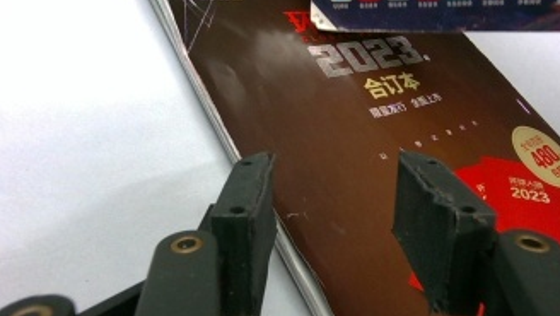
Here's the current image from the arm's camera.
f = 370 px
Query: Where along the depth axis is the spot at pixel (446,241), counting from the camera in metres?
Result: 0.072 m
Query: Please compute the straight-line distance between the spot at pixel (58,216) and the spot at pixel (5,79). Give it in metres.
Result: 0.059 m
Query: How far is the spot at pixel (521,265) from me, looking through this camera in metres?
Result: 0.058 m
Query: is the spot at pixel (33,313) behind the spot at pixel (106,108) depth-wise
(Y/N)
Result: N
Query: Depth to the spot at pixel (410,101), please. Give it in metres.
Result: 0.202 m
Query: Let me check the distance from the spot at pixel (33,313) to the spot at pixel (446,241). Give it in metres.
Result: 0.071 m
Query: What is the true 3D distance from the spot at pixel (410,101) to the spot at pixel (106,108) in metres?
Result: 0.150 m
